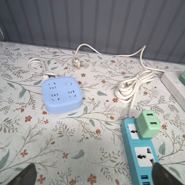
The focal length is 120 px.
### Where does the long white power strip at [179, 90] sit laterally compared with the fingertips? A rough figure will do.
26 cm to the right.

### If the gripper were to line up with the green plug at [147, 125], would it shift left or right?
Right.

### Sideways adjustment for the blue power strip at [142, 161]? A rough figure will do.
9 cm to the right.

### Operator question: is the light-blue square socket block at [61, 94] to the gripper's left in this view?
Yes.

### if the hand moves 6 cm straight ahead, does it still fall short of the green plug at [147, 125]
Yes.

